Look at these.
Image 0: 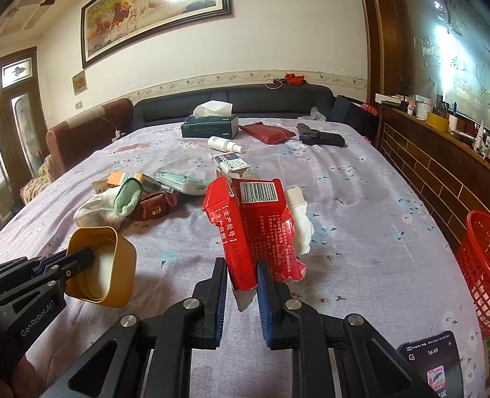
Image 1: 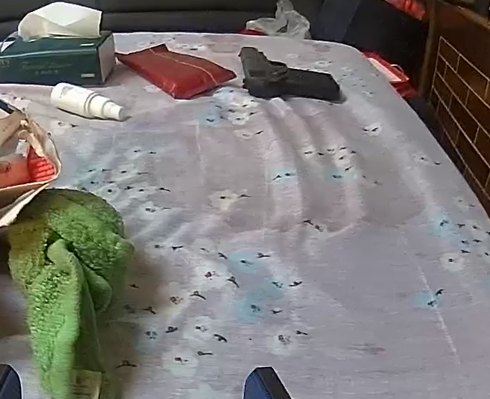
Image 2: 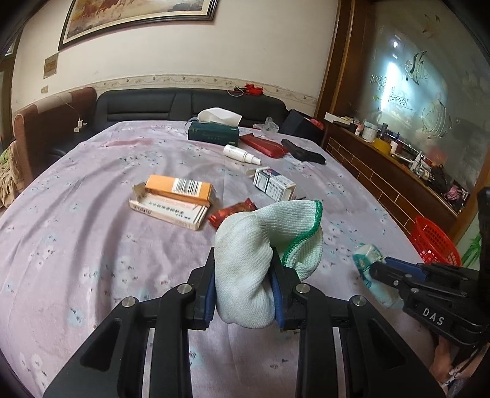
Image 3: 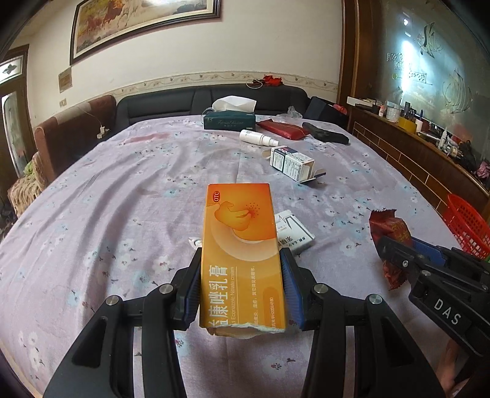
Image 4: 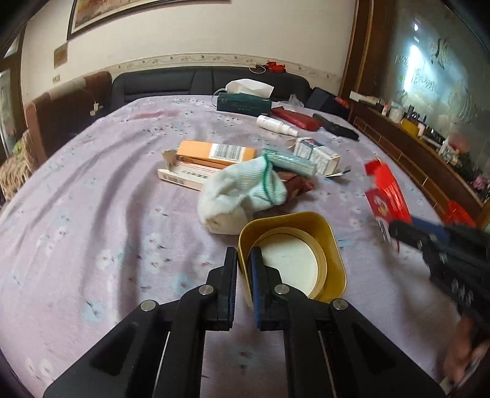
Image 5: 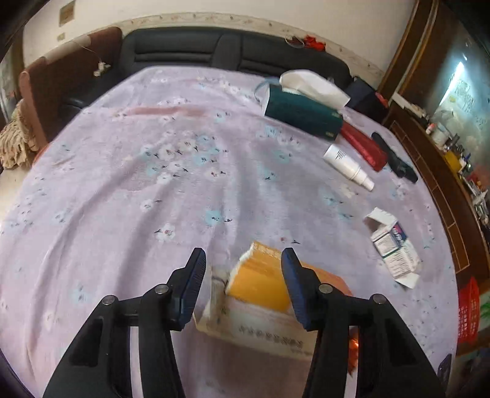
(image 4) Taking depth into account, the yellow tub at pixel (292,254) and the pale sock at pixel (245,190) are 78 millimeters apart.
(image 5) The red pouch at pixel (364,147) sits 323 millimeters from the camera.
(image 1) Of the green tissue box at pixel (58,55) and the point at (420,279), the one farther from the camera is the green tissue box at pixel (58,55).
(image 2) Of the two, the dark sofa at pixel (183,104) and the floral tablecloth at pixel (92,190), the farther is the dark sofa.
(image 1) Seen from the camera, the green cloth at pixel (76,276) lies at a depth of 195 millimeters.
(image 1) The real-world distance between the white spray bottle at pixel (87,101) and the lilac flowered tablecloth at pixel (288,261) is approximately 280 millimeters.
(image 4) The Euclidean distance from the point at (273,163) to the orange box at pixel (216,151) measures 76 millimeters.
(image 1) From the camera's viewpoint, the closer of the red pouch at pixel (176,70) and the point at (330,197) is the point at (330,197).
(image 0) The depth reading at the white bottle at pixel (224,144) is 432 millimeters.
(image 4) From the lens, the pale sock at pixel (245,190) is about 175 millimeters away.
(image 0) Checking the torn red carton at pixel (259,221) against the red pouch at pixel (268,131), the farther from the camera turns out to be the red pouch.
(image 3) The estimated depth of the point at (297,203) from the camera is 252 millimeters.
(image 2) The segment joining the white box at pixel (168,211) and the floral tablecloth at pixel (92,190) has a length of 171 millimeters.
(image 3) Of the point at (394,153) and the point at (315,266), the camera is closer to the point at (315,266).
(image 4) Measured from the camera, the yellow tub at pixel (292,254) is 121 millimeters away.
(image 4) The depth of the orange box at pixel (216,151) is 228 millimeters.
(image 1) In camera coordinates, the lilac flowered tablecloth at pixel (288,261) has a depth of 295 millimeters.
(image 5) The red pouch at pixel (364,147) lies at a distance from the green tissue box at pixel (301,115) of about 162 millimeters.
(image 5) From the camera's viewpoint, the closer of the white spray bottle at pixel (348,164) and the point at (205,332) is the point at (205,332).
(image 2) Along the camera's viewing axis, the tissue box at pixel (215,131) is 489 millimeters out.
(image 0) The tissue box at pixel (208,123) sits 506 millimeters from the camera.
